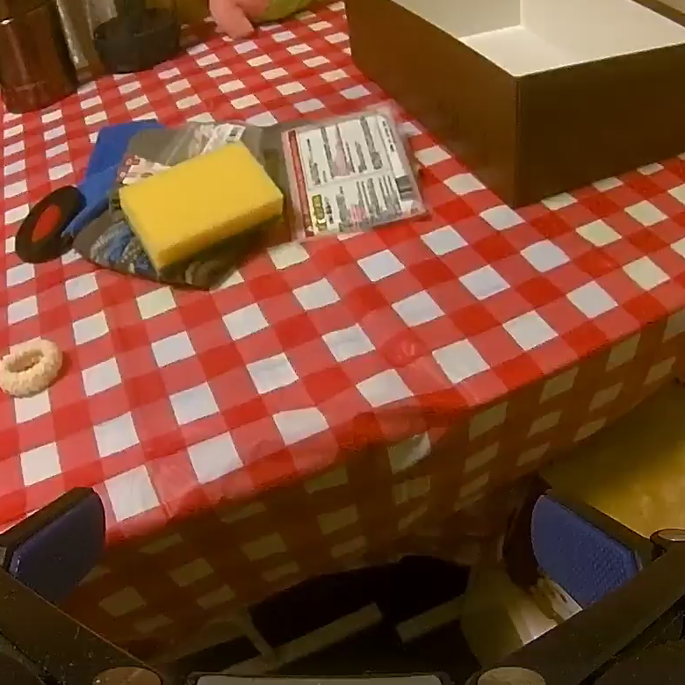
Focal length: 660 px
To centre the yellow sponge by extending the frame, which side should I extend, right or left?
Left.

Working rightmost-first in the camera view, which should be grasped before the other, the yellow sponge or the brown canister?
The yellow sponge.

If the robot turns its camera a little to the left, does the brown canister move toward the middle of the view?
Yes.

